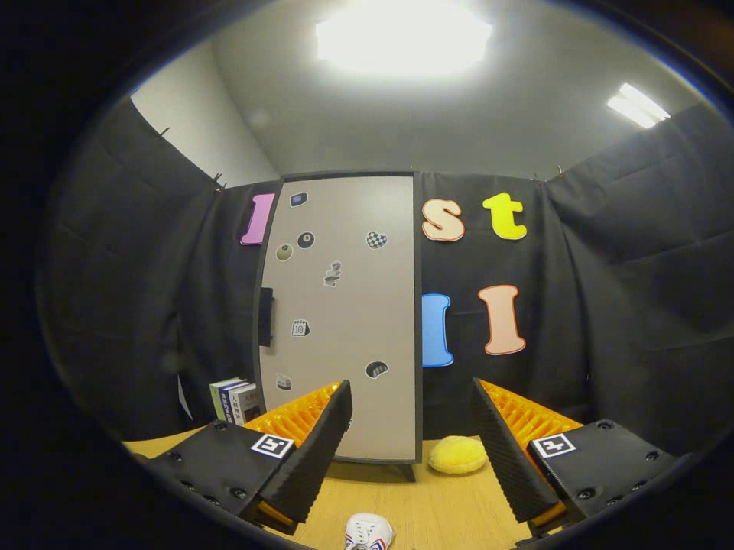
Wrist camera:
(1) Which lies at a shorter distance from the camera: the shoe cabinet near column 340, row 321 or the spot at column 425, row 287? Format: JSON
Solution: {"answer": "shoe cabinet near column 340, row 321"}
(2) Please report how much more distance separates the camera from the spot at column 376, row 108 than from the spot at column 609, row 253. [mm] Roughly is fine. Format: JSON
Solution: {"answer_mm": 1207}
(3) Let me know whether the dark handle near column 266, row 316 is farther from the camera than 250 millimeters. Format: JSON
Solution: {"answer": true}
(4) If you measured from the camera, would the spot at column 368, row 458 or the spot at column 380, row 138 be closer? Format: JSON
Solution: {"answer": "spot at column 368, row 458"}
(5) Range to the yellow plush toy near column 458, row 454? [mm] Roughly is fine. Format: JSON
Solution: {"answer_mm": 401}
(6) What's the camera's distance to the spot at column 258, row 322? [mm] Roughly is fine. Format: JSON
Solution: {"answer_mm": 517}
